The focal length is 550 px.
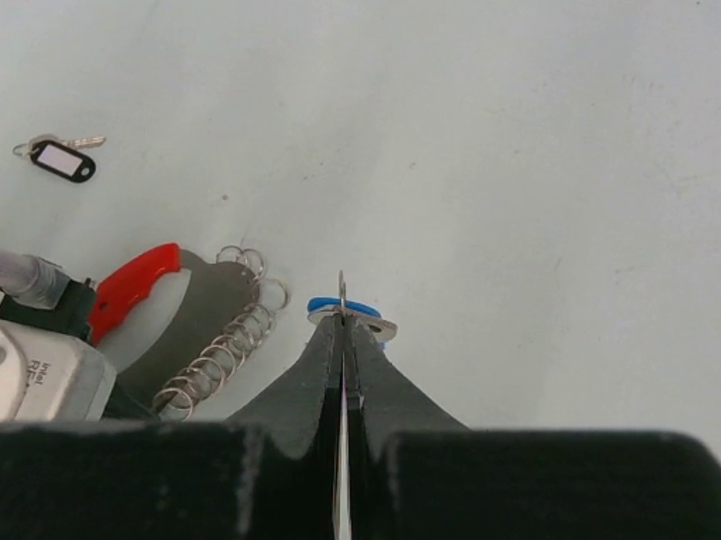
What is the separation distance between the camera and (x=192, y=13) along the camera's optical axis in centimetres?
44.1

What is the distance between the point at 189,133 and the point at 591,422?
1.079 feet

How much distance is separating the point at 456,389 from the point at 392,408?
0.256 m

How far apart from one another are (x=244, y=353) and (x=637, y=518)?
0.318 metres

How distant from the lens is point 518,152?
399mm

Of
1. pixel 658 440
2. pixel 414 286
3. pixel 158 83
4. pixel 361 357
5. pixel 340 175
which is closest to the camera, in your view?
pixel 658 440

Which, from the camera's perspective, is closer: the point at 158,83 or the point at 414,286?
the point at 414,286

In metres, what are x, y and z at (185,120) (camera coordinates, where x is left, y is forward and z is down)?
(0.128, 0.400, -0.110)

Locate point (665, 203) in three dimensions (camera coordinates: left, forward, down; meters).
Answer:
(-0.213, 0.388, -0.046)

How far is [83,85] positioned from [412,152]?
25.3 cm

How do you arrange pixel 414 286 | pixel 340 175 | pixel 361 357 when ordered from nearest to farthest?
pixel 361 357 → pixel 414 286 → pixel 340 175

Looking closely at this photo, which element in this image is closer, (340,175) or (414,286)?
(414,286)

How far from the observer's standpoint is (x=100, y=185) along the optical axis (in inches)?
14.81

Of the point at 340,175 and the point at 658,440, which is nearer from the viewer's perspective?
the point at 658,440

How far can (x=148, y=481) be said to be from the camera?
0.032m

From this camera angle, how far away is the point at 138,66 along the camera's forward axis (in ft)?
1.371

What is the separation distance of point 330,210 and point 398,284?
0.227 feet

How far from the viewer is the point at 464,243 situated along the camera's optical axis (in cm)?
36.9

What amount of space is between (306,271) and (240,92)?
0.155 metres

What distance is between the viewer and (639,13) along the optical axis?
458 millimetres

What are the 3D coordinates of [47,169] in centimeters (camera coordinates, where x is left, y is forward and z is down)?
(21.9, 37.7, -7.0)

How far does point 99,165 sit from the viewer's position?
382mm

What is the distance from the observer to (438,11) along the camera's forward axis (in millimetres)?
450
